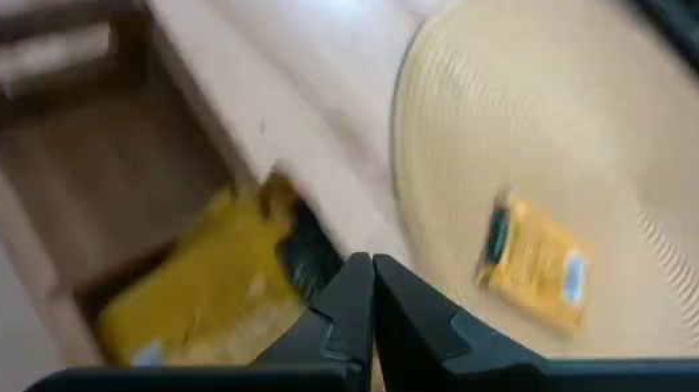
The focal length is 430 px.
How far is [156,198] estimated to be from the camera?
7.42 inches

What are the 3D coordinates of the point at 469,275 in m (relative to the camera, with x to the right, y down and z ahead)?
(0.066, 0.044, 0.238)

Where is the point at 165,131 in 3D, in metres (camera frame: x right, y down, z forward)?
(-0.087, -0.030, 0.200)

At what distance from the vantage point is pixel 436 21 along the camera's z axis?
0.299 m

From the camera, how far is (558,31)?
1.150ft

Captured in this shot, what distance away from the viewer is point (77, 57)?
0.194m

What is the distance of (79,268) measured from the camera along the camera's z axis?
0.549 ft

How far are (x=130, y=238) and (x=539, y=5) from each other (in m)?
0.348

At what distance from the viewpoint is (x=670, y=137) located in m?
0.362

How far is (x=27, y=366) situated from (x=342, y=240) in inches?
5.44

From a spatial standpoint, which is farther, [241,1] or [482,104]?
[482,104]

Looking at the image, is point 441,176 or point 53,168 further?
point 441,176

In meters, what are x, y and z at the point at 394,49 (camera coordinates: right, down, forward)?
(0.028, -0.093, 0.275)

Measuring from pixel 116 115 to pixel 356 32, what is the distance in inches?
5.82

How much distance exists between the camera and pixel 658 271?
0.301 metres

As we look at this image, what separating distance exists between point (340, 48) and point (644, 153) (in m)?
0.257

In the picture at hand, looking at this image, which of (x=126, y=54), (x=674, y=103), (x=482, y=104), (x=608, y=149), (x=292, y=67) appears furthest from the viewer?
(x=674, y=103)

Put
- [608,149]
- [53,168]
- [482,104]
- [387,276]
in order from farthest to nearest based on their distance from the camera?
[608,149]
[482,104]
[53,168]
[387,276]

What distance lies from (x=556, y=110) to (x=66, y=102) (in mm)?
306

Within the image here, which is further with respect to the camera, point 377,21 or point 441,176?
point 377,21

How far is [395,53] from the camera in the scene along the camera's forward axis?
274 mm

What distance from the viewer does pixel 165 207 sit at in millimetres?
189

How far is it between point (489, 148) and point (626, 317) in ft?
0.453
